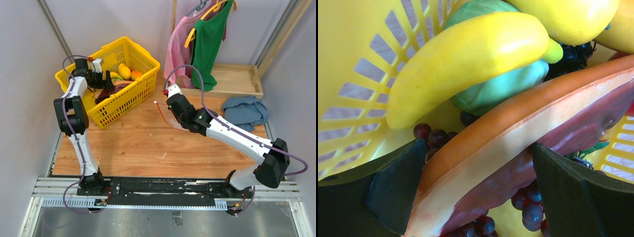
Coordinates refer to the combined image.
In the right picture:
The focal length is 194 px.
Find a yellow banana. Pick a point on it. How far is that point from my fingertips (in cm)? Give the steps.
Where the fingertips would meet: at (478, 144), depth ~ 14.9 cm
Yellow banana: at (466, 59), depth ~ 10.5 cm
Forward = object depth - fingertip depth = 10.5 - 14.9 = -4.4 cm
Right of the fingertips ~ -0.6 cm
Down from the fingertips ~ -5.2 cm
Distance = sqrt(forward**2 + right**2 + down**2) = sqrt((-4.4)**2 + (-0.6)**2 + (-5.2)**2) = 6.8 cm
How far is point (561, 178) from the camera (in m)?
0.10
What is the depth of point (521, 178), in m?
0.14
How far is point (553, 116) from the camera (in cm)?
12.8
